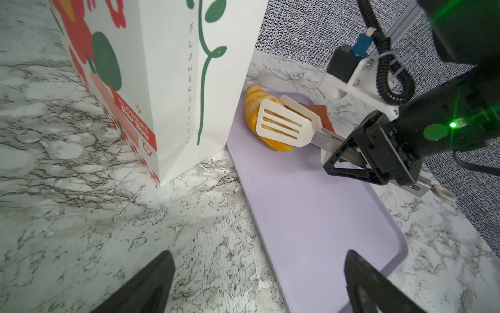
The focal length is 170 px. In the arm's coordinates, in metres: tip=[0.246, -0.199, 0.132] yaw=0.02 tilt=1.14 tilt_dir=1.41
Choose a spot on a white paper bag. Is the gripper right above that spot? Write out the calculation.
White paper bag: at (168, 81)
Spot straight below the gripper: (212, 280)
Offset right in the picture: about -0.073 m
Offset up in the picture: about 0.103 m
Picture right, in the arm's axes = (cos(yaw), sin(yaw)) = (cos(0.02), sin(0.02)) = (1.000, 0.020)
Picture up, in the arm's axes = (-sin(yaw), cos(yaw)) = (-0.020, 1.000)
Move = offset right * picture right + offset up * picture up = -0.073 * (1.000, 0.020) + 0.103 * (-0.020, 1.000) = (-0.075, 0.102) m
Target = tip + move = (0.246, -0.199) + (-0.075, 0.102) = (0.171, -0.097) m
Distance to move = sqrt((-0.075)^2 + 0.102^2) = 0.127 m
Lined up (within 0.02 m)? 0.127 >= 0.02, so no
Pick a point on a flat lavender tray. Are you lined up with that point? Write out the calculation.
Flat lavender tray: at (325, 217)
Spot straight below the gripper: (212, 280)
Offset right in the picture: about 0.171 m
Offset up in the picture: about 0.085 m
Picture right, in the arm's axes = (cos(yaw), sin(yaw)) = (cos(0.02), sin(0.02)) = (1.000, 0.020)
Picture up, in the arm's axes = (-sin(yaw), cos(yaw)) = (-0.020, 1.000)
Move = offset right * picture right + offset up * picture up = 0.171 * (1.000, 0.020) + 0.085 * (-0.020, 1.000) = (0.169, 0.088) m
Target = tip + move = (0.246, -0.199) + (0.169, 0.088) = (0.415, -0.111) m
Distance to move = sqrt(0.169^2 + 0.088^2) = 0.191 m
Lined up (within 0.02 m)? 0.191 >= 0.02, so no
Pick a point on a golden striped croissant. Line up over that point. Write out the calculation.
Golden striped croissant: at (252, 110)
Spot straight below the gripper: (212, 280)
Offset right in the picture: about 0.023 m
Offset up in the picture: about 0.211 m
Picture right, in the arm's axes = (cos(yaw), sin(yaw)) = (cos(0.02), sin(0.02)) = (1.000, 0.020)
Picture up, in the arm's axes = (-sin(yaw), cos(yaw)) = (-0.020, 1.000)
Move = offset right * picture right + offset up * picture up = 0.023 * (1.000, 0.020) + 0.211 * (-0.020, 1.000) = (0.019, 0.211) m
Target = tip + move = (0.246, -0.199) + (0.019, 0.211) = (0.265, 0.012) m
Distance to move = sqrt(0.019^2 + 0.211^2) = 0.212 m
Lined up before moving (within 0.02 m)? 0.212 >= 0.02, so no
